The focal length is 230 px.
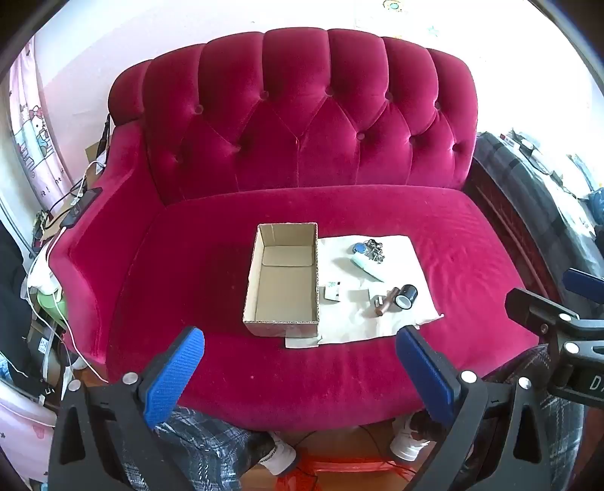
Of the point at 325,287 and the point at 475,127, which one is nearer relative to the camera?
the point at 325,287

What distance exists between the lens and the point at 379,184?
0.68 meters

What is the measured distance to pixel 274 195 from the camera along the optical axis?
2.119 feet

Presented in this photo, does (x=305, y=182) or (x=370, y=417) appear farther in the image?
(x=305, y=182)

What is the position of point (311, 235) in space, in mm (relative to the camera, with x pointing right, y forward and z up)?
(28, 481, 55)

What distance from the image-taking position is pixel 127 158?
1.672ft

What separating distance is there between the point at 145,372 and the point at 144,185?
2.308ft

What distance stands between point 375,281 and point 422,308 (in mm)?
112

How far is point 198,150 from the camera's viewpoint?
58.5 cm

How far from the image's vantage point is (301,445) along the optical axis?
0.51 meters

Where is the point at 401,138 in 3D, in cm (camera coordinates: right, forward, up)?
(30.9, 58.5, 37.0)

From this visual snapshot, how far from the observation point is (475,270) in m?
0.46

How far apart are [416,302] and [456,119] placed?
0.62 metres

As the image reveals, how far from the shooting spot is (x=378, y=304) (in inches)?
16.26

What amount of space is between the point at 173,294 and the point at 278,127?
499 mm

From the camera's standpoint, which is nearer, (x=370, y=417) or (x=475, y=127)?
(x=370, y=417)

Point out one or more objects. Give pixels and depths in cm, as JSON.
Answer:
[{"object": "red velvet sofa", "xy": [302, 125], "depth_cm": 56.2}, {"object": "pale tube", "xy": [367, 266], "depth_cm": 45.8}, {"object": "brown stick", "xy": [385, 307], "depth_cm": 40.2}, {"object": "cardboard box", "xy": [283, 279], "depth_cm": 46.2}, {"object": "black tape roll", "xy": [406, 295], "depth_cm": 39.8}, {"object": "small white jar", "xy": [332, 292], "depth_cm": 41.9}]

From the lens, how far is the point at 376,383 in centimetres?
34.4
